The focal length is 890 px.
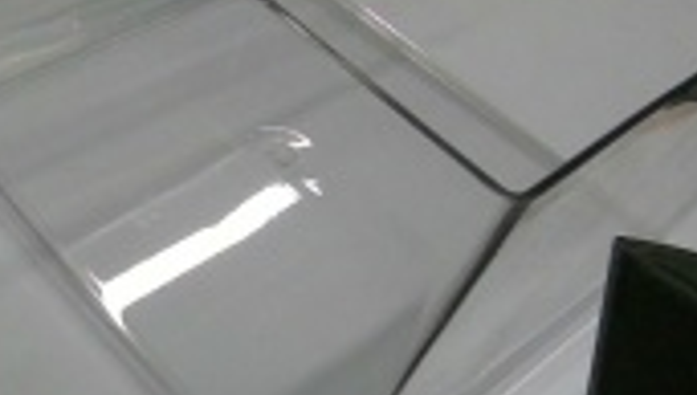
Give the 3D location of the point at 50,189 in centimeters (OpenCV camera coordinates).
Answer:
(-7.4, -0.2, 21.2)

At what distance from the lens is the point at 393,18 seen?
0.988 ft

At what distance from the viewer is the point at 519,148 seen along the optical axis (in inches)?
10.59

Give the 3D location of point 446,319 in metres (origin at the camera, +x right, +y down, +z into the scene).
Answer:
(0.013, 0.017, 0.125)

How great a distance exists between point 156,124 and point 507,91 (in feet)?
0.375

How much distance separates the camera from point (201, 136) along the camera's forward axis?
22.9 centimetres

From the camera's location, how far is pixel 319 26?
0.946 feet

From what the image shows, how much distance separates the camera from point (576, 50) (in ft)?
1.026

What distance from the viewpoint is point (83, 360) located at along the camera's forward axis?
181 mm

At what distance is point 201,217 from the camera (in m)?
0.217

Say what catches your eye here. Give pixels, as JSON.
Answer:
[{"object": "lid", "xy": [324, 250]}]

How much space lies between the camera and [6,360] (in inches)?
6.93
